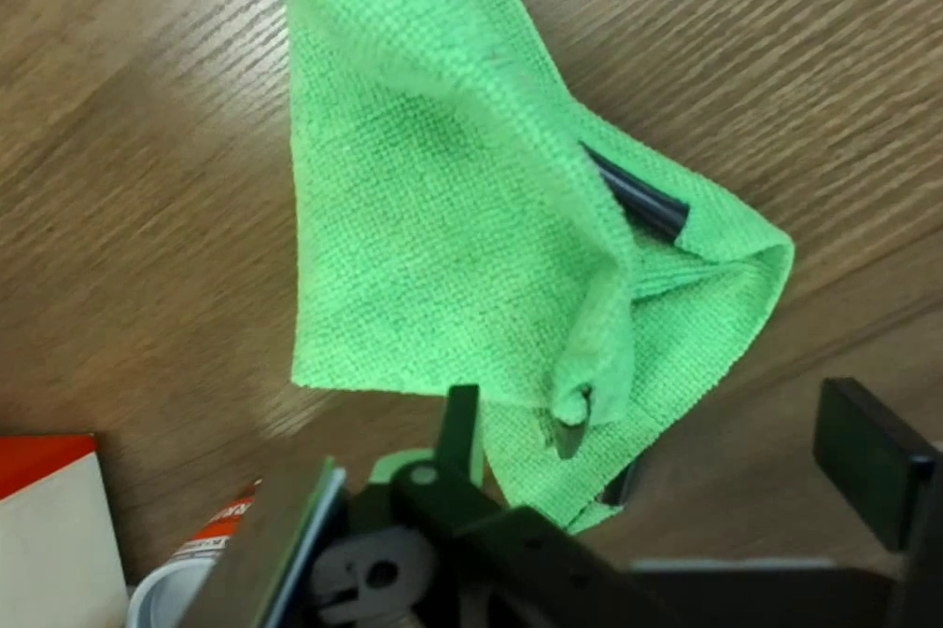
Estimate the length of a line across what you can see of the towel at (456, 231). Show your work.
True size ≈ 15.5 cm
Opposite edges: (289, 97), (685, 414)
Size in pixels = sqrt((685 - 289)^2 + (414 - 97)^2) = 507 px
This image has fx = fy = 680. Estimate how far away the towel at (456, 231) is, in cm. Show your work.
Depth = focal length * true size / size in pixels = 680 * 15.5 / 507 = 20.8 cm
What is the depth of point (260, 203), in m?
0.23
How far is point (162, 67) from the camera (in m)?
0.23
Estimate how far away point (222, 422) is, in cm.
26.3
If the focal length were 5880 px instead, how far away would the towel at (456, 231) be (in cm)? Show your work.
Depth = focal length * true size / size in pixels = 5880 * 15.5 / 507 = 179.8 cm
